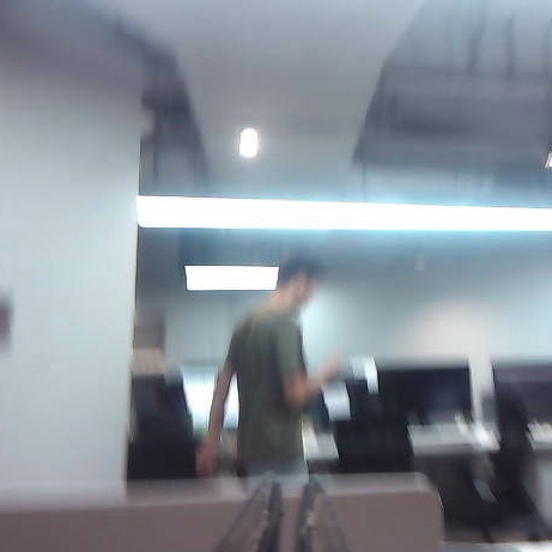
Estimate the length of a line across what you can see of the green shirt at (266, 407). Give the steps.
Physical size ≈ 64.3 cm
Opposite edges: (266, 310), (266, 462)
Size in the image = 462 - 310 = 152 px
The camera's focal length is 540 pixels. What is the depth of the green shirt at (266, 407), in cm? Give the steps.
Depth = focal length * physical size / size in the image = 540 * 64.3 / 152 = 228.4 cm
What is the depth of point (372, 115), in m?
3.696
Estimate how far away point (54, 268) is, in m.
2.224
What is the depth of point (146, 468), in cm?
278.6
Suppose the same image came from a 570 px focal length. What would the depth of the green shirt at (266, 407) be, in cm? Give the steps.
Depth = focal length * physical size / size in the image = 570 * 64.3 / 152 = 241.1 cm
